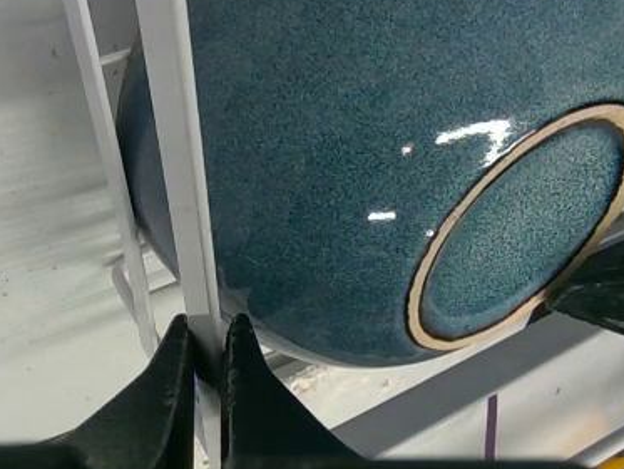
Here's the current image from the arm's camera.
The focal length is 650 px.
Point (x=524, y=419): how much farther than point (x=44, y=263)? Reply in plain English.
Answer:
Looks like 15.5 inches.
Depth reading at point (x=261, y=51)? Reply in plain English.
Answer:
I'd estimate 4.7 inches.
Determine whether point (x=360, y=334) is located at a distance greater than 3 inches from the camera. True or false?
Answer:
true
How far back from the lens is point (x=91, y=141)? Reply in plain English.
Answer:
7.8 inches or so.
